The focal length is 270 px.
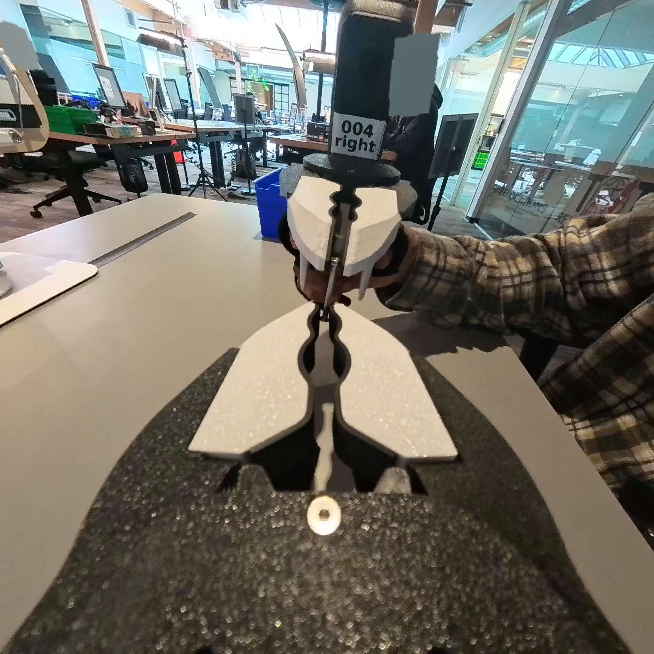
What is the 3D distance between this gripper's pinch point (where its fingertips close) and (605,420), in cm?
36.5

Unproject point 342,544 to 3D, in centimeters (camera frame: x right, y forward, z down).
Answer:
(0.3, 4.6, 3.6)

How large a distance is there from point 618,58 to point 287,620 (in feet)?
11.977

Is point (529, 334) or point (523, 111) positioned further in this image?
point (523, 111)

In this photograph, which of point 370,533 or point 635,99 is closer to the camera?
point 370,533

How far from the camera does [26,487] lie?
17.3 cm

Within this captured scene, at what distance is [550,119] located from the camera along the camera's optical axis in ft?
8.903

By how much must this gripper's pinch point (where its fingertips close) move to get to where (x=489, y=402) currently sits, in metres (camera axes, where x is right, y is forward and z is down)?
(0.162, 0.128, 0.085)

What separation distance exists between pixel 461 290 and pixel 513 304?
7.0 centimetres

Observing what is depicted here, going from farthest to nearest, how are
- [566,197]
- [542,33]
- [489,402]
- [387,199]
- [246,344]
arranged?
[542,33], [566,197], [489,402], [387,199], [246,344]

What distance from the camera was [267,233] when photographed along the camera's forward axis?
0.568 metres

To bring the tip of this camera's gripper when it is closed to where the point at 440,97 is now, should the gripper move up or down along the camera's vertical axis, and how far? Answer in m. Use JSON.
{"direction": "up", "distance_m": 1.616}

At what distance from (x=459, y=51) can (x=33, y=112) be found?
7.069 metres

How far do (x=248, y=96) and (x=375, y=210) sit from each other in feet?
14.124

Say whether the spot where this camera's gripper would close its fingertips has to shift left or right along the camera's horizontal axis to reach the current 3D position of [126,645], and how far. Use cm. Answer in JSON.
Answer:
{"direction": "left", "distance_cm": 2.6}

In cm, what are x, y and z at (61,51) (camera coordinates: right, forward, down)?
(-469.6, 484.7, -486.5)

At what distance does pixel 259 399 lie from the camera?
0.076 meters

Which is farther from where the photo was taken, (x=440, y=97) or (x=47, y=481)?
(x=440, y=97)

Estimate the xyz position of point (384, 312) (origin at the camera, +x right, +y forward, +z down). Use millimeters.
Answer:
(80, 387, -21)

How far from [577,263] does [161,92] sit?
4.270 meters

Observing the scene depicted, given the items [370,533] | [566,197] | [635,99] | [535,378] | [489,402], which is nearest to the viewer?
[370,533]

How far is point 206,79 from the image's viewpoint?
355.4cm

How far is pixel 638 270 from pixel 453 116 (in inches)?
64.13

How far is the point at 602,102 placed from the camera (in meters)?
2.179

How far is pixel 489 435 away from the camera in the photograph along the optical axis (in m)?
0.069

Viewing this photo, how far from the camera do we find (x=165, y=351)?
281 millimetres

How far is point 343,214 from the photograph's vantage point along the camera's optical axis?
18.2 centimetres
